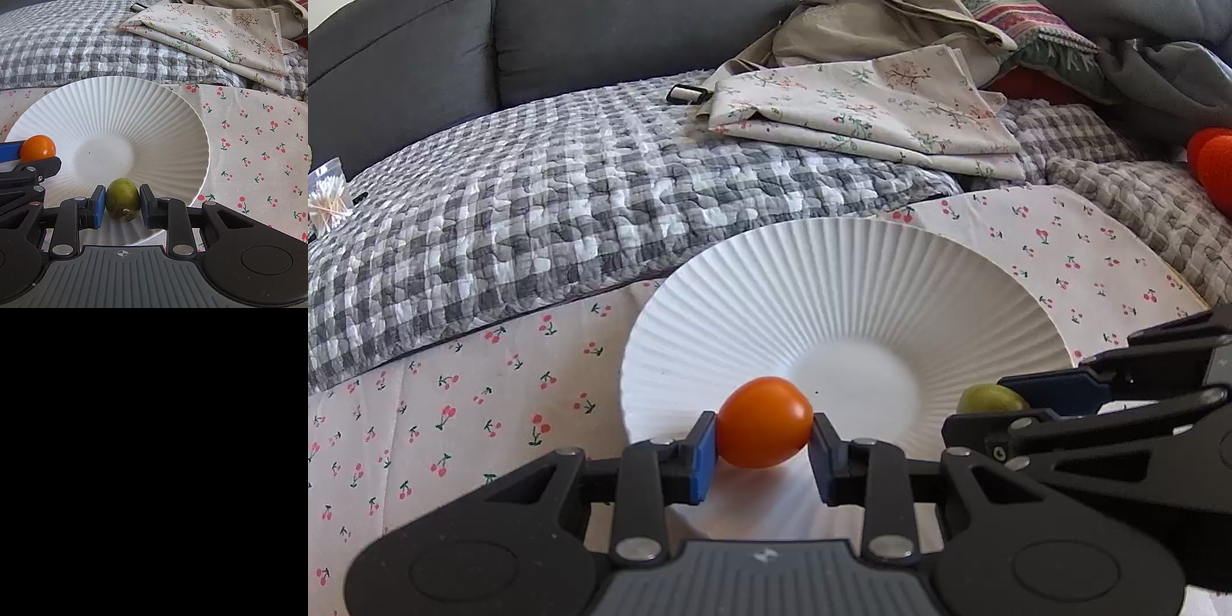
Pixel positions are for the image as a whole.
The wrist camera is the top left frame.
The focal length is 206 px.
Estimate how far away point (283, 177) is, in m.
0.188
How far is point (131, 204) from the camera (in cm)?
12.3
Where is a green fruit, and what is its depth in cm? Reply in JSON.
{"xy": [122, 201], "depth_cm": 12.3}
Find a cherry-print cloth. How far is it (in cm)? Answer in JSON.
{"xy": [261, 143], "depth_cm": 22.3}
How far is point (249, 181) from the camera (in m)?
0.197
